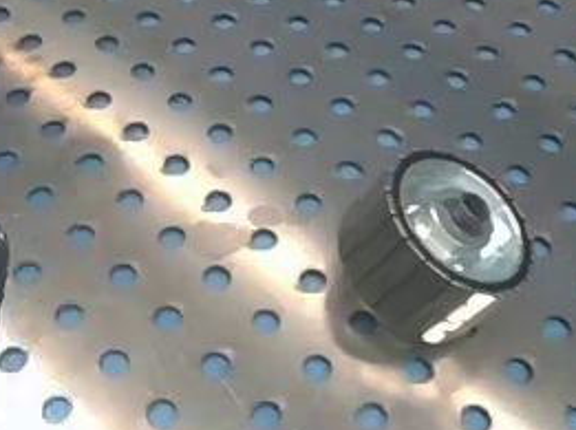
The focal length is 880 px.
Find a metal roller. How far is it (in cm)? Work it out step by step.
Location: (431, 248)
Endpoints: (375, 186), (490, 307)
Size in the image = sqrt((490 - 375)^2 + (307 - 186)^2) = 167 px
True size ≈ 3.6 cm
Depth = focal length * true size / size in the image = 880 * 3.6 / 167 = 19.0 cm
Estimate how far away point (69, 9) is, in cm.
28.0
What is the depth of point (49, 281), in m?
0.217
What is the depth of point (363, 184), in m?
0.240
